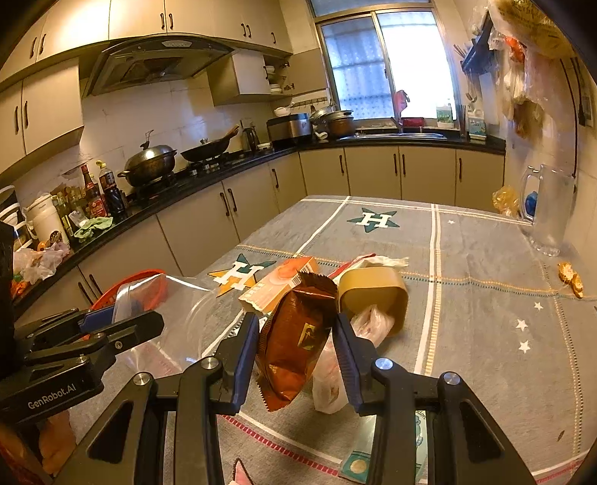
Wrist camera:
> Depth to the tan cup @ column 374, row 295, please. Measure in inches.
7.4 inches
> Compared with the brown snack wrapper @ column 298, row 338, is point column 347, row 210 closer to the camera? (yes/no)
No
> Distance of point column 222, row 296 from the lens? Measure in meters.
0.305 meters
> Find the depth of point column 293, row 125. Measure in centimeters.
154.5 centimeters
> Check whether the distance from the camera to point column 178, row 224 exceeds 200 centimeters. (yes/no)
No
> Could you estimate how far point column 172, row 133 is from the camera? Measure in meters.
1.291 meters
